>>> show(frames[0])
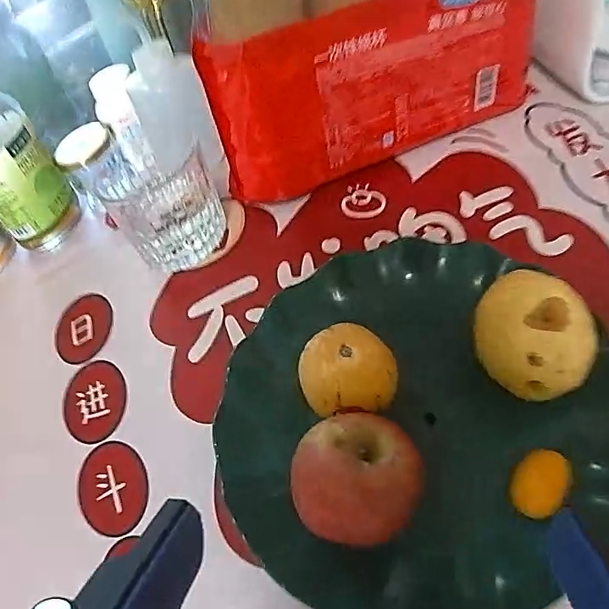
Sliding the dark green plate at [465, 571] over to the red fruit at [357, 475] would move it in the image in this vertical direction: up.
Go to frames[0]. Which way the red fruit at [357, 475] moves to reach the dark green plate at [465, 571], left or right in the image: right.
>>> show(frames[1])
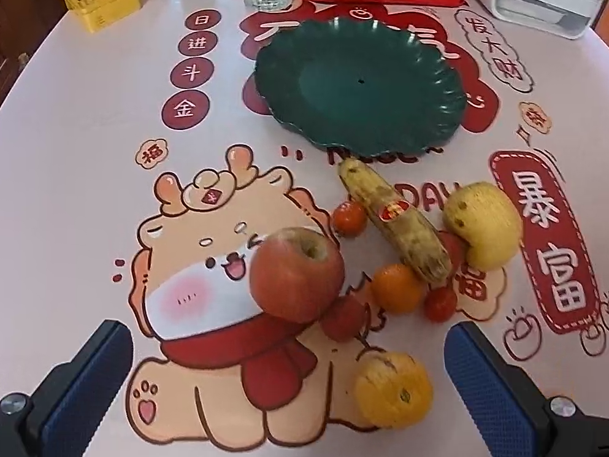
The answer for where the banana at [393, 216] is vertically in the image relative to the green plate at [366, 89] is down.
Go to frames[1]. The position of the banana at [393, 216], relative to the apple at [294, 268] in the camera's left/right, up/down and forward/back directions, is 78 mm to the right, 35 mm up and 38 mm forward.
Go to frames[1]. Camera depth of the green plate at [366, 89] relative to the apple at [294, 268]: farther.
